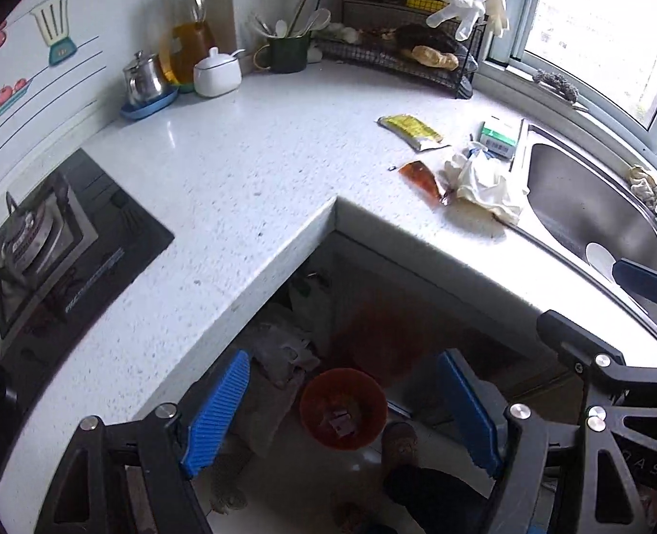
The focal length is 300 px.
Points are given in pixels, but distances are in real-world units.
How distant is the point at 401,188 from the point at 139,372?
0.31 m

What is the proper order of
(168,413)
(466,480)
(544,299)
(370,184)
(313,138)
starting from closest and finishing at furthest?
(168,413), (544,299), (370,184), (313,138), (466,480)

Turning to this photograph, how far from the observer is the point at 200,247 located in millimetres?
257

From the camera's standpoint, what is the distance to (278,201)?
29.3 centimetres

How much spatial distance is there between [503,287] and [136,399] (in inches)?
12.92

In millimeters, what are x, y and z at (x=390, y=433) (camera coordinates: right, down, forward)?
(188, 509, 783)

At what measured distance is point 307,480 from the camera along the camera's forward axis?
2.409 feet

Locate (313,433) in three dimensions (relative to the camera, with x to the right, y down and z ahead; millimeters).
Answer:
(-44, 441, 693)

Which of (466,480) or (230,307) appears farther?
(466,480)

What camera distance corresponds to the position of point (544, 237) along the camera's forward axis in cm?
27.1

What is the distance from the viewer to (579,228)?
0.49 metres

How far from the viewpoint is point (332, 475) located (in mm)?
747

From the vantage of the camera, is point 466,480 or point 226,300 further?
point 466,480

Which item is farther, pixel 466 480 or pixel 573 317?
pixel 466 480

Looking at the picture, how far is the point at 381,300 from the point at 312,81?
443 mm

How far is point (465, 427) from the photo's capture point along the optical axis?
7.5cm

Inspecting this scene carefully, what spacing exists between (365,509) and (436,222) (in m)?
0.88

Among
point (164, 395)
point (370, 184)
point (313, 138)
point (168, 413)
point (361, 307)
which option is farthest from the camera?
point (361, 307)

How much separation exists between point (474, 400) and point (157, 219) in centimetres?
31.3

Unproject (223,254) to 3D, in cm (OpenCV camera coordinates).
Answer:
(-9.4, -1.2, 25.3)

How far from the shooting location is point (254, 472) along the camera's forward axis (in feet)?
2.42

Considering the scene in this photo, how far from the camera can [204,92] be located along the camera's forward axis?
448 millimetres

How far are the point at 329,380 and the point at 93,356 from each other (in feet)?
2.10
